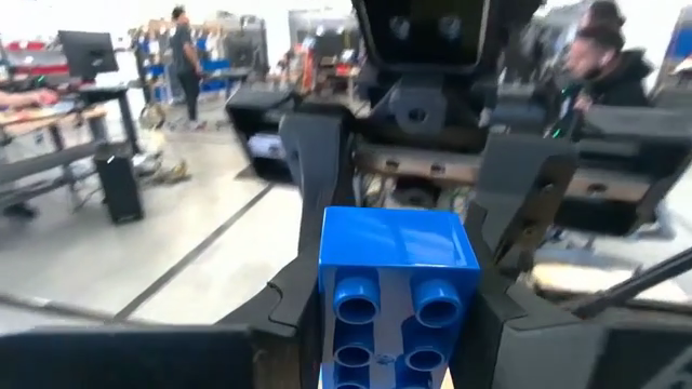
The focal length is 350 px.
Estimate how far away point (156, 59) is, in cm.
458.4
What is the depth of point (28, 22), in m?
3.704
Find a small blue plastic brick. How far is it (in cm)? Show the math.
Location: (400, 270)
Endpoints: (321, 298), (469, 298)
Size in pixels = 469 - 321 = 148 px
Physical size ≈ 3.1 cm
Depth = focal length · physical size / size in pixels = 350 · 3.1 / 148 = 7.3 cm
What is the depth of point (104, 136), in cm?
343.2
